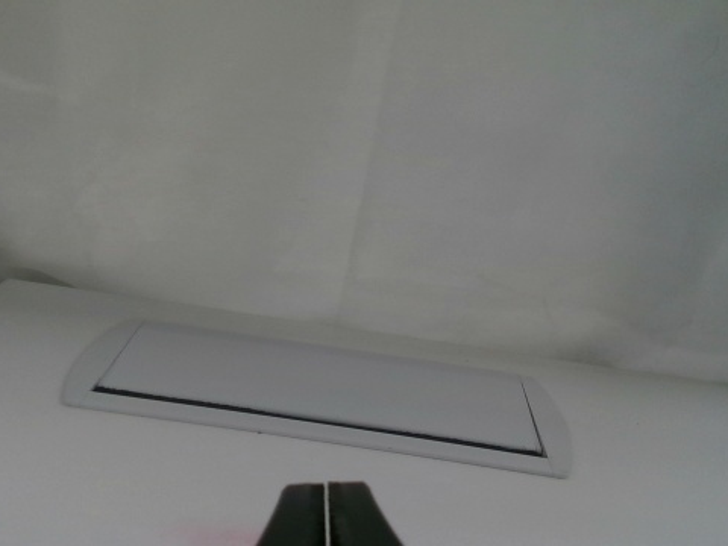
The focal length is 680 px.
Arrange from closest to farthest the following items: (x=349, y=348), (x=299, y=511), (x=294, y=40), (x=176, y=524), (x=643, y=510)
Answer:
(x=299, y=511) → (x=176, y=524) → (x=643, y=510) → (x=294, y=40) → (x=349, y=348)

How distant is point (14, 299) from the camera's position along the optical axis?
53.5 cm

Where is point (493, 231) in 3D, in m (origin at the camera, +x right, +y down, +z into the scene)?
(0.099, -0.032, 0.527)

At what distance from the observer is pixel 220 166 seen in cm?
51.7

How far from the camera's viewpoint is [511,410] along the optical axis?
19.02 inches

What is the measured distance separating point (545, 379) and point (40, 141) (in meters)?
0.425

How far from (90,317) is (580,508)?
0.369m

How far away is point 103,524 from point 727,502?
354 mm

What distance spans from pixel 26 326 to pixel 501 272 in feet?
1.176

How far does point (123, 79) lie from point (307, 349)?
0.238 metres

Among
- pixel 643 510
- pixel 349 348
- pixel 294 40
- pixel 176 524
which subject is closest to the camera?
pixel 176 524

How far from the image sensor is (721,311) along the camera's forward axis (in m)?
0.550

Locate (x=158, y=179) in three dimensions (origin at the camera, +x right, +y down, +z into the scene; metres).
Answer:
(-0.158, -0.072, 0.527)

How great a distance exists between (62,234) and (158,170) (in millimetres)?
104

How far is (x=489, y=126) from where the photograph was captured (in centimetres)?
48.9

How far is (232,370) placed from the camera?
0.479 metres

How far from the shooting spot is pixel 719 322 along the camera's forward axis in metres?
0.555

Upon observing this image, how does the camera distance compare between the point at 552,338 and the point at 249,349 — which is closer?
the point at 249,349

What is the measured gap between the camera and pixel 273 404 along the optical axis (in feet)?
1.468

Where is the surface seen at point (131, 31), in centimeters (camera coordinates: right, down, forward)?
(-16.2, -16.8, 47.7)

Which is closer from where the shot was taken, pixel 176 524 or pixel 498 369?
pixel 176 524

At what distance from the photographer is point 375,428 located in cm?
43.9

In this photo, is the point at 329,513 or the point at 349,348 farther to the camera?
the point at 349,348
